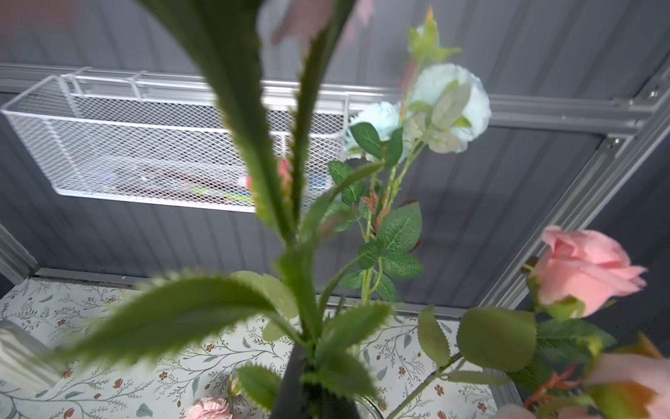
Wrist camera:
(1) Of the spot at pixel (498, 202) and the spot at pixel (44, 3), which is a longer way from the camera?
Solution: the spot at pixel (498, 202)
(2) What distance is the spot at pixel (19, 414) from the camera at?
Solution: 408 millimeters
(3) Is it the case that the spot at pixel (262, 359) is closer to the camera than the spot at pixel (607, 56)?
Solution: no
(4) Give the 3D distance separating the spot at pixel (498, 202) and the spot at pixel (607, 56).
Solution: 213 millimeters
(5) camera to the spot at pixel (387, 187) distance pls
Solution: 261 millimeters
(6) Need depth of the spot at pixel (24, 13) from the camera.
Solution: 293 millimeters
